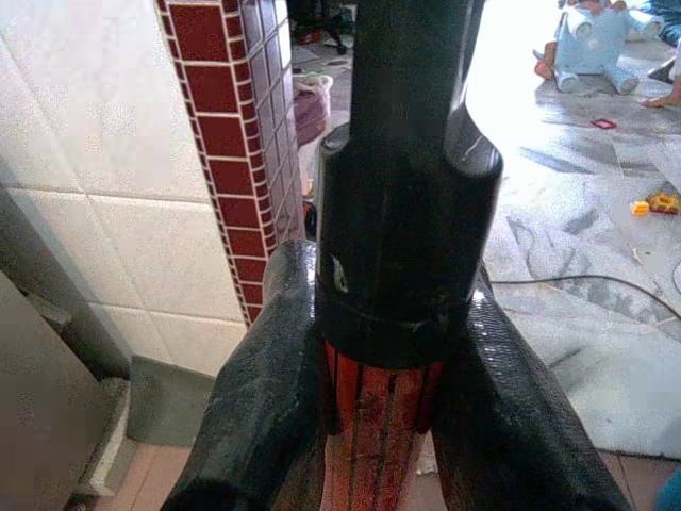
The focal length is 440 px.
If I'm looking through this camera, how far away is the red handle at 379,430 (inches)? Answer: 2.9
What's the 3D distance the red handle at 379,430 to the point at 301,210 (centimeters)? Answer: 62.5
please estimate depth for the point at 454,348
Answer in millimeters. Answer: 65
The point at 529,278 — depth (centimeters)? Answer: 108.2
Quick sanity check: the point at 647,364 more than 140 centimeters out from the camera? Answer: no
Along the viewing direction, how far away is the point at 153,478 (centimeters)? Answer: 78.6
